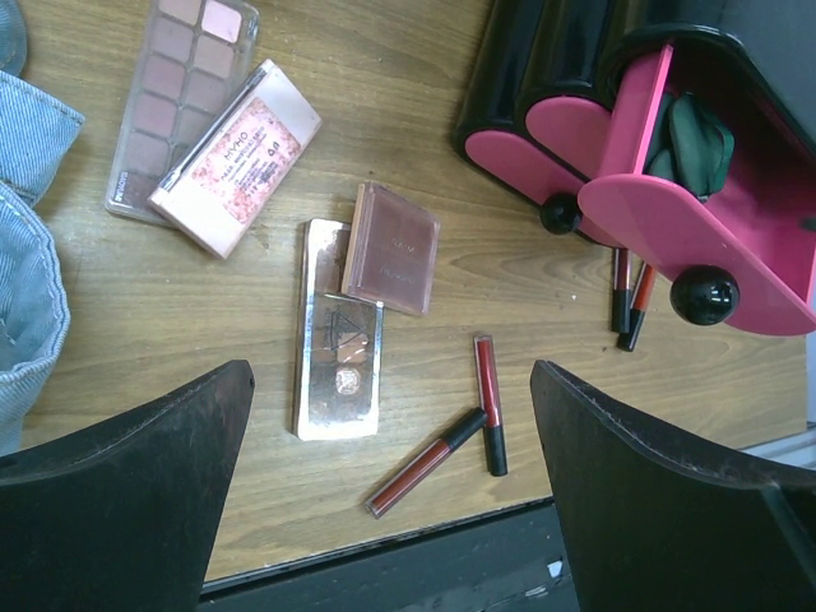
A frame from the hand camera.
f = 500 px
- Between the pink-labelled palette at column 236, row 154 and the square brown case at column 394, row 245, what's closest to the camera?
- The pink-labelled palette.
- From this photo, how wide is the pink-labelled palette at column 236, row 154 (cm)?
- Roughly 4.4cm.
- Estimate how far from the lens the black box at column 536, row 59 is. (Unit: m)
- 0.283m, roughly.
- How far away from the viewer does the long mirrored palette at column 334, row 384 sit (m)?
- Roughly 0.298m from the viewpoint.
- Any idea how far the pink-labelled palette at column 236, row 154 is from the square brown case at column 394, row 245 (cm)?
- They're about 10.3cm apart.
